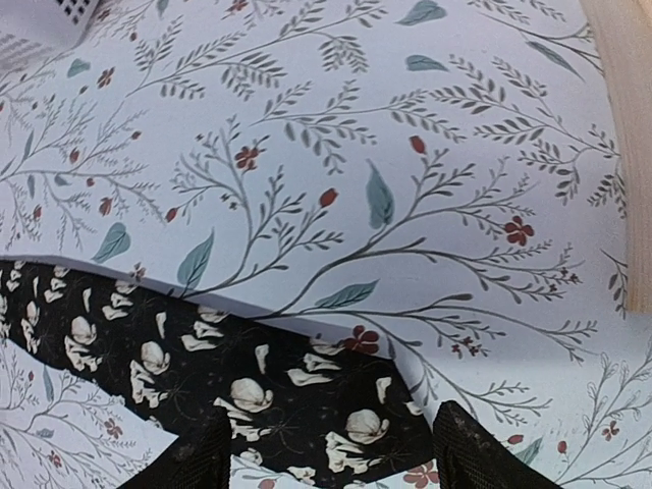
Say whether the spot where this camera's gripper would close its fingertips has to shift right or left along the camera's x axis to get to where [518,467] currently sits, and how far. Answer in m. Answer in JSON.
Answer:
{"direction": "right", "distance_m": 0.039}

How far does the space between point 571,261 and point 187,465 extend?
0.571ft

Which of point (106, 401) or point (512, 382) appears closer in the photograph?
point (512, 382)

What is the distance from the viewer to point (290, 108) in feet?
0.557

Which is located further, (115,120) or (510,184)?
(115,120)

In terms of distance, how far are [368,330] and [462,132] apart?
0.343 ft

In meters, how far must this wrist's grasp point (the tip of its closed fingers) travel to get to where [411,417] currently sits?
0.063

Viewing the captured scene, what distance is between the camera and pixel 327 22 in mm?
174

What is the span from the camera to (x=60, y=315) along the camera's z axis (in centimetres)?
16.5

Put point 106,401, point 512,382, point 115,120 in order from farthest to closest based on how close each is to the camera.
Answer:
point 115,120, point 106,401, point 512,382

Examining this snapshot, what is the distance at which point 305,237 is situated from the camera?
0.528 ft

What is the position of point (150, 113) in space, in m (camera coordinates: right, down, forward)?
(-0.108, -0.078, 0.184)

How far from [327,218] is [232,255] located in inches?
1.95

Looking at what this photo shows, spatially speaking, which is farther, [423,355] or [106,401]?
[106,401]

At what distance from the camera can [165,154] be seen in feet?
0.584

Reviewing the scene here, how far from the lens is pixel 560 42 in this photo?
0.153 m

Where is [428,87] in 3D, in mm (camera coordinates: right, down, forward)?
(52, -79, 161)

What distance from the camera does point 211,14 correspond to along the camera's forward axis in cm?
18.8

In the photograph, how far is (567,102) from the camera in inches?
5.87

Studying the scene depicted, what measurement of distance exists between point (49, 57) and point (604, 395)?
1.570 feet

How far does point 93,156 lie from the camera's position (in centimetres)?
18.8

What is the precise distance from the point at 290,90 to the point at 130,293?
0.137 metres

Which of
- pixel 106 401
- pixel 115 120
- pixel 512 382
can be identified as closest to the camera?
pixel 512 382

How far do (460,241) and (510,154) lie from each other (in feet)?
0.171

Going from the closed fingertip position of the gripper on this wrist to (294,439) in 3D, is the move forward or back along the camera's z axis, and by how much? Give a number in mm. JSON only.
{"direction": "forward", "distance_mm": 50}

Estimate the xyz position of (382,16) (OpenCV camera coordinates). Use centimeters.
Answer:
(3.2, -13.0, 17.0)

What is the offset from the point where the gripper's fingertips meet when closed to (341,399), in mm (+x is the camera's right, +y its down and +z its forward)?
(5, 16, 48)
